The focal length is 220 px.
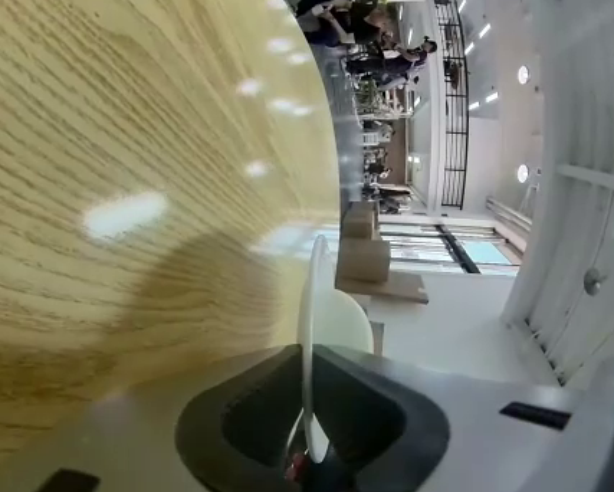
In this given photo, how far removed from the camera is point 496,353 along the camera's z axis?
6.145 ft

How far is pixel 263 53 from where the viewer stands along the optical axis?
6.26 inches

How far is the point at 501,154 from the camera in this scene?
16.535ft

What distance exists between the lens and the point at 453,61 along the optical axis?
4.591 m

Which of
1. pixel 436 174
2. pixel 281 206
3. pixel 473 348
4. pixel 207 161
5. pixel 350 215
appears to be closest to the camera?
pixel 207 161

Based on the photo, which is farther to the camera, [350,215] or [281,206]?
[350,215]

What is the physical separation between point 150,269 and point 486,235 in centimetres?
712.5

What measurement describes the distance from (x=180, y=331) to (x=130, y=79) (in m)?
0.135

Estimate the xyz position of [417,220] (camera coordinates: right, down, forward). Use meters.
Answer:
(3.205, -0.721, 5.876)

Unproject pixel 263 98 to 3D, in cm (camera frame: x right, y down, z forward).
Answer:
(-3.9, -13.4, 17.2)

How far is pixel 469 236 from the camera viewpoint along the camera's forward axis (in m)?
5.078

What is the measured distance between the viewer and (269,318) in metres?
0.224

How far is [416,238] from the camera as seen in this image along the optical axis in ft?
17.160

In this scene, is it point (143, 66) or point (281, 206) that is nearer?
point (143, 66)

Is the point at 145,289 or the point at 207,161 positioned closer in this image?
the point at 145,289

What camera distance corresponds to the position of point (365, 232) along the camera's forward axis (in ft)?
9.870

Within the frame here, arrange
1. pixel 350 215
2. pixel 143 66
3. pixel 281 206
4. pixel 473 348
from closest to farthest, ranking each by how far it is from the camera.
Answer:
pixel 143 66
pixel 281 206
pixel 473 348
pixel 350 215

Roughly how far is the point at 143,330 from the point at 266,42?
25.0cm

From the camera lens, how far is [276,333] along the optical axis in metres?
0.245

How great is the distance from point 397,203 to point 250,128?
669.8 cm

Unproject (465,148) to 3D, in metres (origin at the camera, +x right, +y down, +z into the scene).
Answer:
(4.818, -2.938, 5.429)

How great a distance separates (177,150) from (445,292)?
11.538ft

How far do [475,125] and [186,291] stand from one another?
803.4 centimetres
